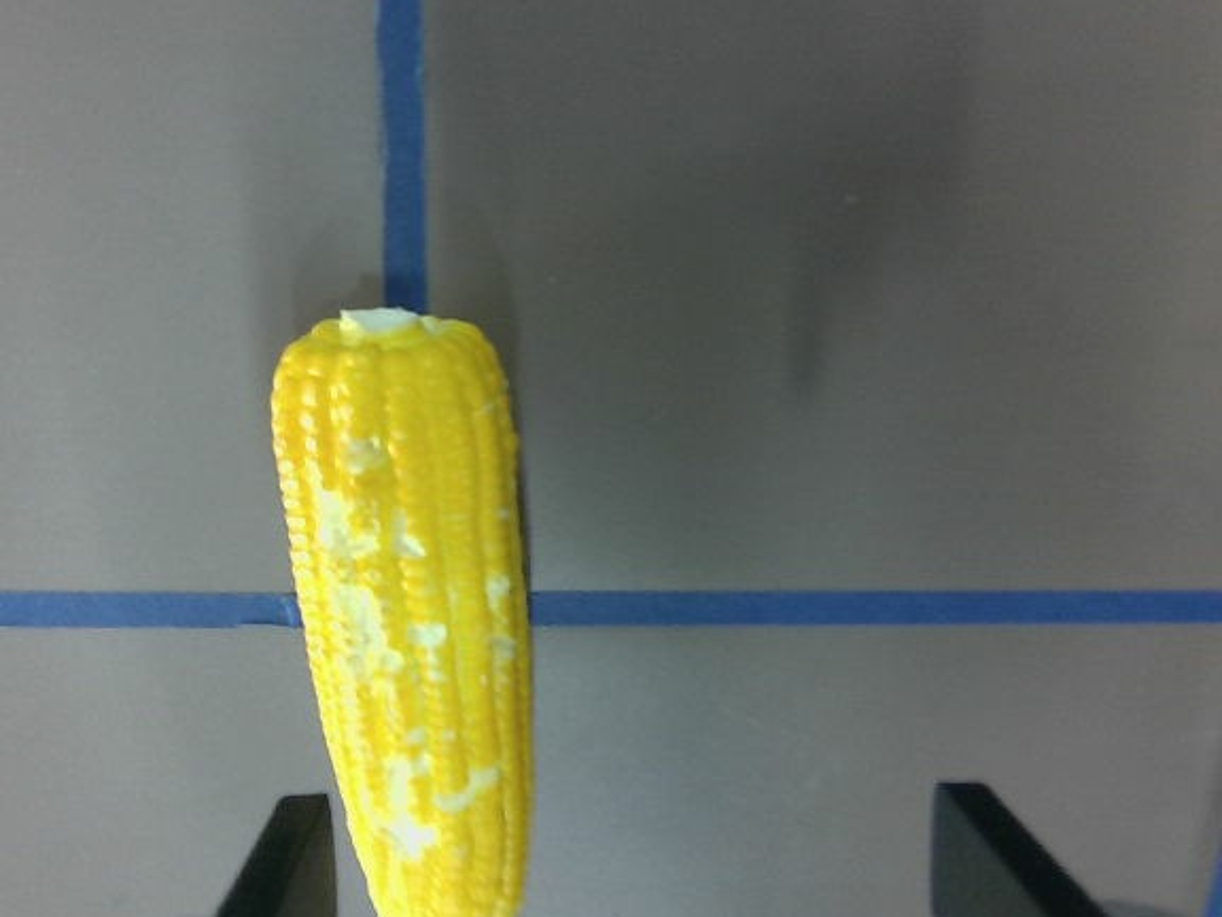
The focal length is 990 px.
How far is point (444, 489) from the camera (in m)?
0.21
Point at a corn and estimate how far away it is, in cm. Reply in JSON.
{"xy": [410, 667], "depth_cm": 22.3}
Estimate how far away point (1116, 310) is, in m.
0.26
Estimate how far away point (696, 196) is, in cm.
24.5
